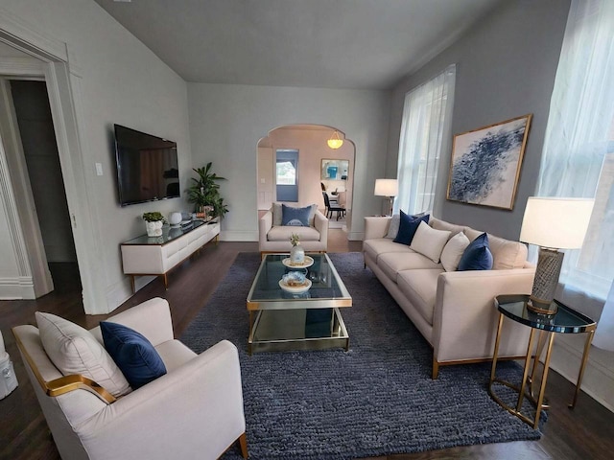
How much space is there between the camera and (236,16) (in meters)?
2.76

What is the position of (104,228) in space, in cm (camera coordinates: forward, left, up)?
(268, 207, 1)

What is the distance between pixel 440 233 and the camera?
277cm

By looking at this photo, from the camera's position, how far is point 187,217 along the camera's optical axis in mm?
4520

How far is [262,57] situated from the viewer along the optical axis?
12.1 feet

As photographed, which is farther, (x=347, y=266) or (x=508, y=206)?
(x=347, y=266)

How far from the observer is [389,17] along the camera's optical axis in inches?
108

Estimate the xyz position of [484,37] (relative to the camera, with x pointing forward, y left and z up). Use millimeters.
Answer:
(2738, -1844, 2004)

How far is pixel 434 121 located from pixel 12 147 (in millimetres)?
4837

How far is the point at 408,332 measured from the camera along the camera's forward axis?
2348 mm

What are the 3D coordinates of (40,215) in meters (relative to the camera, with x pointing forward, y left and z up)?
(3.77, 3.81, 0.21)

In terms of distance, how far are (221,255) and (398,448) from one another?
3.73m

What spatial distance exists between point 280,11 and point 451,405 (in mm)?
3630

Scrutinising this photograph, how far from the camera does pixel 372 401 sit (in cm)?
163

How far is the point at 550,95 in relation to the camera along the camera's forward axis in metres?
2.06

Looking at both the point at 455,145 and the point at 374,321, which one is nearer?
the point at 374,321

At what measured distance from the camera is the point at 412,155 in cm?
426

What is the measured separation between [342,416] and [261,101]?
5030mm

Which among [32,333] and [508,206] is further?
[508,206]

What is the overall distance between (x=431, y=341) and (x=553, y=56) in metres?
2.38

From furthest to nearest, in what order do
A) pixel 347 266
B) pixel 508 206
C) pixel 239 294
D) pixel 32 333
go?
1. pixel 347 266
2. pixel 239 294
3. pixel 508 206
4. pixel 32 333

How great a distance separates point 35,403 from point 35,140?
3564 millimetres

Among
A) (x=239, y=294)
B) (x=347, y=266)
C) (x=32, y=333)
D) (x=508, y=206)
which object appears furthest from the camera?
(x=347, y=266)
